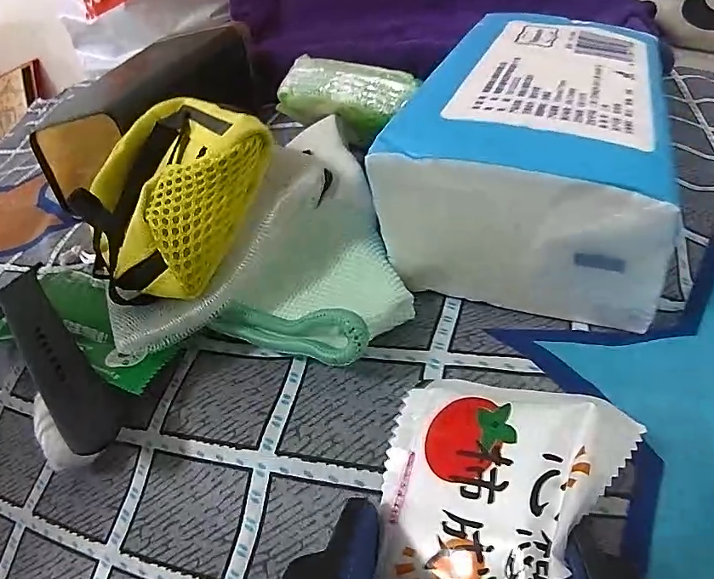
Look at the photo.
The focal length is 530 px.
With the spot at (448, 364) set to zero depth, the spot at (94, 151) sits at 0.084 meters.
The camera sees the spot at (57, 494) at a depth of 0.148 meters.
The distance from the camera to the spot at (584, 289) is 0.149 meters.
The camera is separated from the spot at (84, 386) by 0.146 meters.
Of the spot at (227, 352) and the spot at (49, 257), the shallower in depth is the spot at (227, 352).
